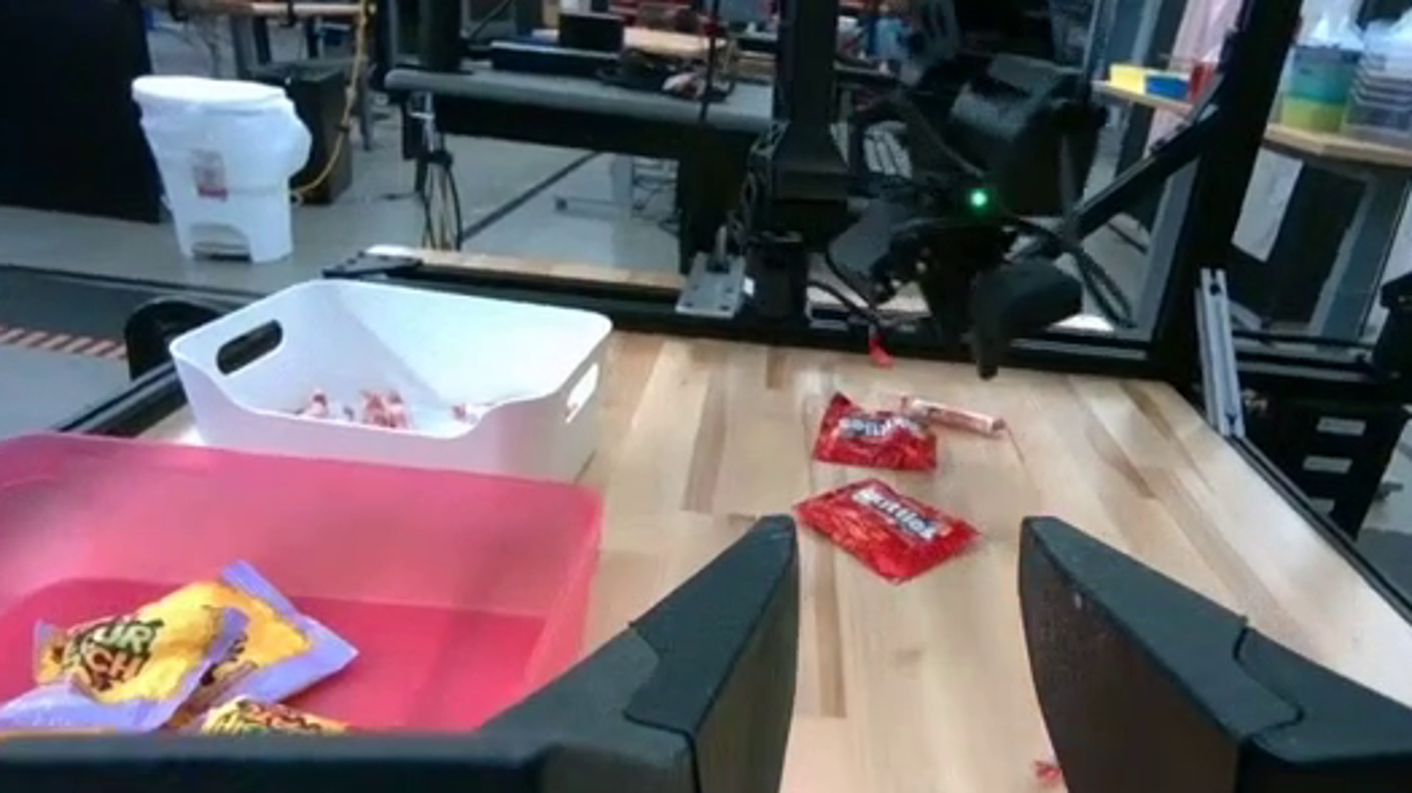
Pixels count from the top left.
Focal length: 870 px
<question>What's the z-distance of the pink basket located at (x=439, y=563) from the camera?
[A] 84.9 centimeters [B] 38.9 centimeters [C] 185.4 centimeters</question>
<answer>[B] 38.9 centimeters</answer>
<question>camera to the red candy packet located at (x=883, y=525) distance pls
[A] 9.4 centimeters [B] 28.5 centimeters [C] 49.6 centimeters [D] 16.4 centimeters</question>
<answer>[C] 49.6 centimeters</answer>
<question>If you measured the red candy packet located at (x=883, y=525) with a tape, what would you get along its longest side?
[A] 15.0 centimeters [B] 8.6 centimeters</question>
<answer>[B] 8.6 centimeters</answer>
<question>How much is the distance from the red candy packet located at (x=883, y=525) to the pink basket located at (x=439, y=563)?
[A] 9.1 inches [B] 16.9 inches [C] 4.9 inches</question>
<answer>[A] 9.1 inches</answer>
